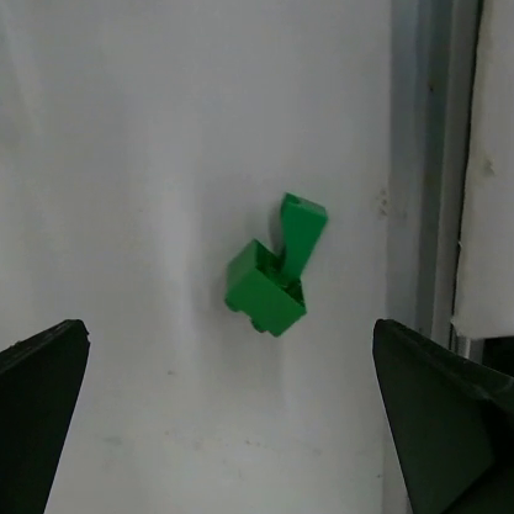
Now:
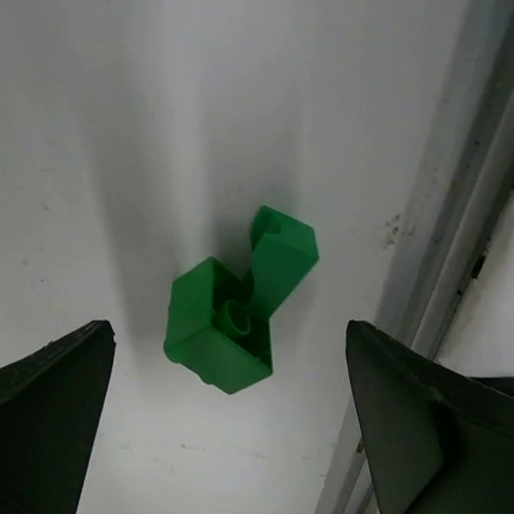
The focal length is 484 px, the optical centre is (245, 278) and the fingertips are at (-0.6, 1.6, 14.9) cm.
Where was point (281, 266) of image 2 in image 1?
[303, 227]
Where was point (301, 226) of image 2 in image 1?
[315, 204]
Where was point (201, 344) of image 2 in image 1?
[251, 285]
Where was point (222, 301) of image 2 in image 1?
[264, 265]
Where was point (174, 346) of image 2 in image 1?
[233, 294]
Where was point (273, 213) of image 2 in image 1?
[293, 196]
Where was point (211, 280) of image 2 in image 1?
[254, 248]
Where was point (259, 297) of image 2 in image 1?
[290, 259]
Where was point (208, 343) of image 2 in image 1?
[256, 283]
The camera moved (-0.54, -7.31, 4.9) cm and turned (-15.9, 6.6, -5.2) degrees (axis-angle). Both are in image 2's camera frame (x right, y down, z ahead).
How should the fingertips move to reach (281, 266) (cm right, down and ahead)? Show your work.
Match in image 1: (303, 227)
Lens distortion: small
Corrected for the turn = (303, 227) rotated by (15.9, -6.6, 5.2) degrees = (260, 88)
Shift in y = 88 - 266 = -178 px
Pixels from centre = 88 - 278 = -190 px
Depth = (focal length * move down - pixels from centre * move ahead) / shift = (484 * (-7.31) - (-190) * 4.9) / (-178) = (-3538.04 - (-931)) / (-178) = -2607.04 / (-178) = 14.6 cm
Right of the camera = (x - centre x) * depth / focal length = (281 - 245) * 14.6 / 484 = 1.1 cm
Down from the camera = (y - centre y) * depth / focal length = (266 - 278) * 14.6 / 484 = -0.4 cm
Offset = (right, down, depth) - fingertips = (1.1, -0.4, 14.6) - (-0.6, 1.6, 14.9) = (1.7, -2.0, -0.3) cm
If I closed now, would that point be between the fingertips? maybe
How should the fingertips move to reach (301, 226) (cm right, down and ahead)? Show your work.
Match in image 1: (315, 204)
Lens distortion: small
Corrected for the turn = (315, 204) rotated by (15.9, -6.6, 5.2) degrees = (275, 63)
Shift in y = 63 - 226 = -163 px
Pixels from centre = 63 - 278 = -215 px
Depth = (focal length * move down - pixels from centre * move ahead) / shift = (484 * (-7.31) - (-215) * 4.9) / (-163) = (-3538.04 - (-1053.5)) / (-163) = -2484.54 / (-163) = 15.2 cm
Right of the camera = (x - centre x) * depth / focal length = (301 - 245) * 15.2 / 484 = 1.8 cm
Down from the camera = (y - centre y) * depth / focal length = (226 - 278) * 15.2 / 484 = -1.6 cm
Offset = (right, down, depth) - fingertips = (1.8, -1.6, 15.2) - (-0.6, 1.6, 14.9) = (2.4, -3.2, 0.3) cm
If I closed now, would that point be between the fingertips? no
